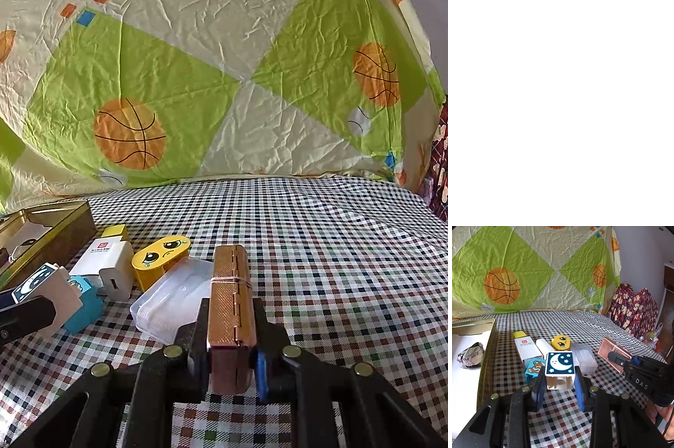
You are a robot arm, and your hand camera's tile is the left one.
width of the copper-coloured hinged case at (229, 291): 1.8 cm
